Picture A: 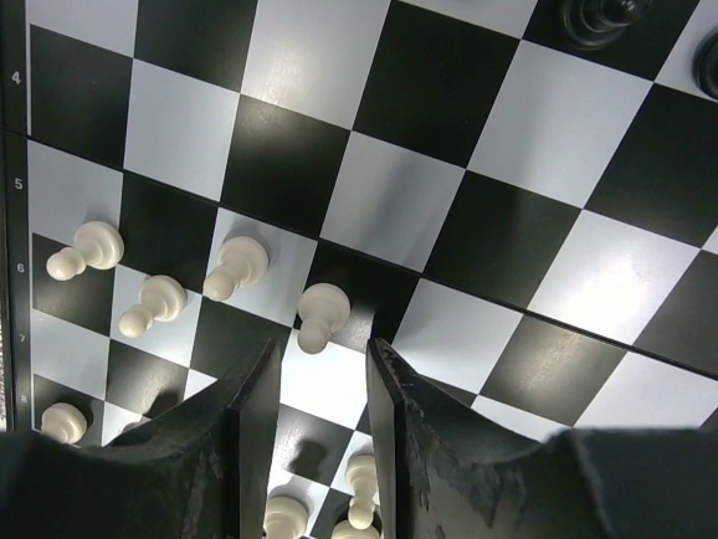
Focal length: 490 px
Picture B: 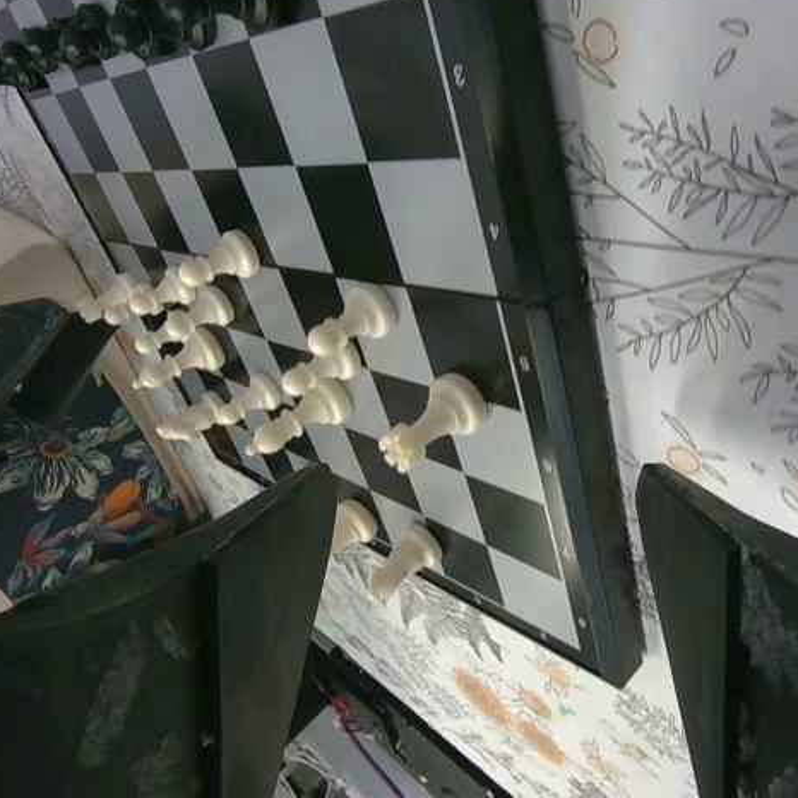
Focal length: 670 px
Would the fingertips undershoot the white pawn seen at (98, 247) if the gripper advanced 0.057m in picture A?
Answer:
no
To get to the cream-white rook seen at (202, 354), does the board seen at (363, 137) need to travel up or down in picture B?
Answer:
down
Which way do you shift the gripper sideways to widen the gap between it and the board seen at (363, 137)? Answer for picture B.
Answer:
right
